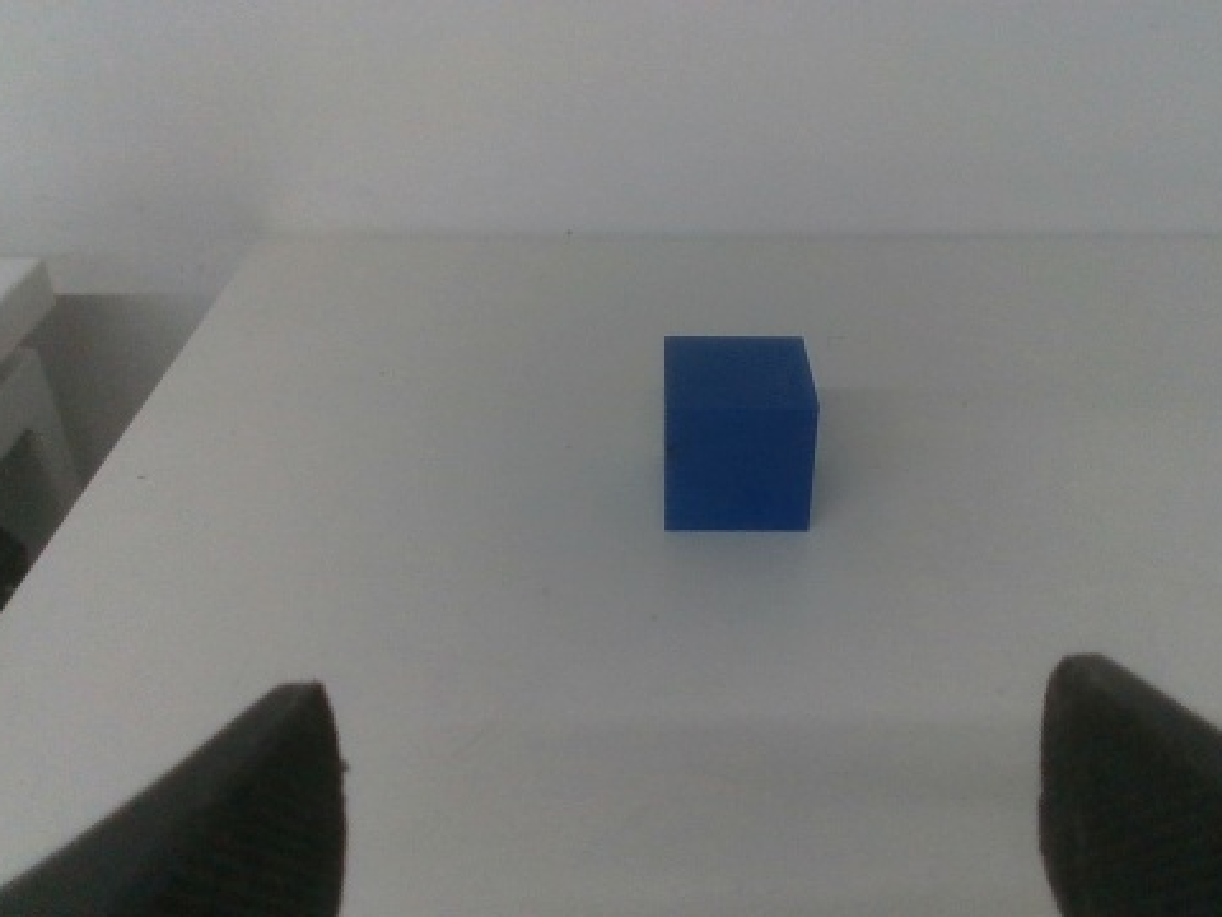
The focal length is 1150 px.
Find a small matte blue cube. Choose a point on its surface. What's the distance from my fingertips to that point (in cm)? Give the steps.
Where the fingertips would meet: pixel (702, 759), depth ≈ 11.9 cm
Small matte blue cube: pixel (739, 434), depth ≈ 37.1 cm
Forward = object depth - fingertip depth = 37.1 - 11.9 = 25.2 cm
Right of the fingertips ≈ 2.0 cm
Down from the fingertips ≈ -3.9 cm
Total distance = sqrt(forward^2 + right^2 + down^2) = sqrt(25.2^2 + 2.0^2 + (-3.9)^2) = 25.6 cm
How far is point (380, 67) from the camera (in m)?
0.580
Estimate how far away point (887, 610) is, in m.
0.365
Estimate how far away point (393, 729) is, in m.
0.321
